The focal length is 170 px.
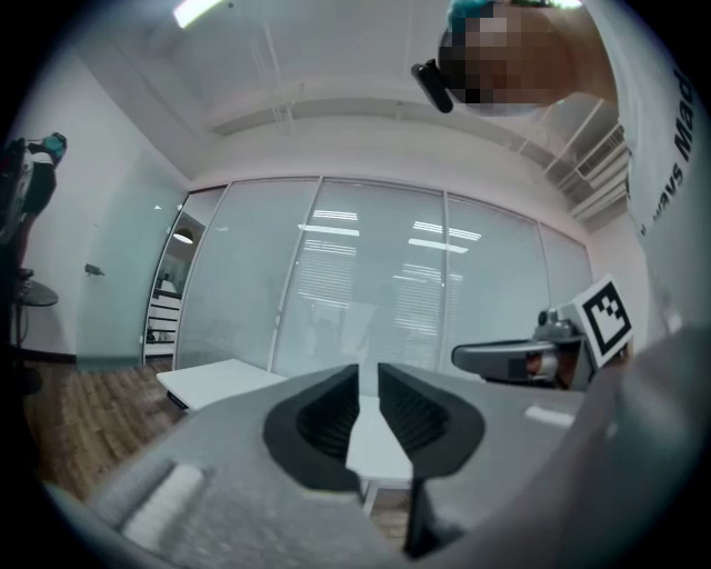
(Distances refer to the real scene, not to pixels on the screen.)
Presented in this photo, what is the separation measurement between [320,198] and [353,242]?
0.537 m

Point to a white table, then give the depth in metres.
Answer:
(216,383), 0.604 metres

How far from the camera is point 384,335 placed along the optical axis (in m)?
1.058

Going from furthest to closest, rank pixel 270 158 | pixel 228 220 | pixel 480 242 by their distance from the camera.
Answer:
pixel 270 158 > pixel 228 220 > pixel 480 242

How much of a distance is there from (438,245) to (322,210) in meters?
0.962

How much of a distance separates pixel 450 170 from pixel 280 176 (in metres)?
1.691

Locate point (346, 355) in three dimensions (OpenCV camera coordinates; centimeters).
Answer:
(-8.8, 45.8, 103.5)

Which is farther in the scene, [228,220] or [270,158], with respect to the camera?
[270,158]

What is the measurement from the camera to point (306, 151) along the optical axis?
4.853ft

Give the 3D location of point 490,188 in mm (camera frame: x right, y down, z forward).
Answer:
(1331, -980, 1312)

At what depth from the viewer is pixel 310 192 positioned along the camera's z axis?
134.9 cm

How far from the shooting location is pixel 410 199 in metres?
1.309

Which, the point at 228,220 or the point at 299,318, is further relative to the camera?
the point at 228,220

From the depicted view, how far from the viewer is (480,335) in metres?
1.032

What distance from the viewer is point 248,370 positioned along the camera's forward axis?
0.893 m

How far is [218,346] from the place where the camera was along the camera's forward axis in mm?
1061

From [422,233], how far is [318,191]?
3.150ft

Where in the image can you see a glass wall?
[367,277]

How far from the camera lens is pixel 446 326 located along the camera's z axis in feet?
3.470
